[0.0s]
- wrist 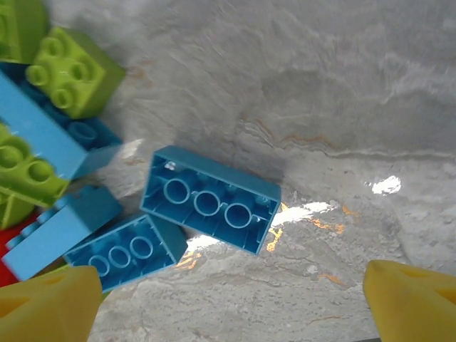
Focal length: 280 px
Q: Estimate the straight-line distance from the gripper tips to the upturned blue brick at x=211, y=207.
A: It's 0.049 metres.
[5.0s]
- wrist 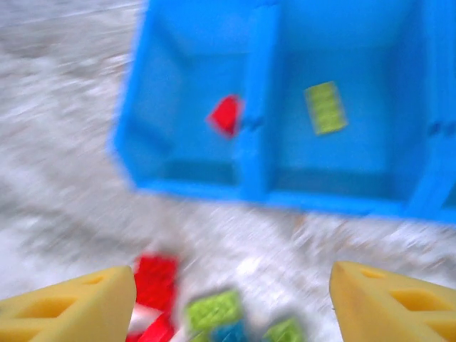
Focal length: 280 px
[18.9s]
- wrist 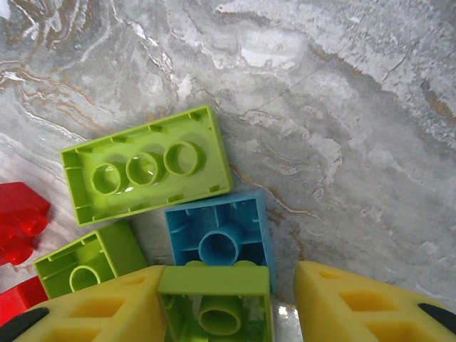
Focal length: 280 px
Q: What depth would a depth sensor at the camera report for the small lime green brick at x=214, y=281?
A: Maybe 0.084 metres.
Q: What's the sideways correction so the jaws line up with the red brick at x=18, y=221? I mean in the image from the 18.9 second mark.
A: Something like 0.086 metres to the left.
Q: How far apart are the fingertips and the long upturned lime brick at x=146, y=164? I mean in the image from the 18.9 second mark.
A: roughly 0.054 metres
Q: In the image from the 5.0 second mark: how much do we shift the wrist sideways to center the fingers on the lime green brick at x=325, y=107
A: About 0.119 metres to the right, I think.
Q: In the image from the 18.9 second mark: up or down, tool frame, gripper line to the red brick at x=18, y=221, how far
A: Shift 0.006 metres up to line up.
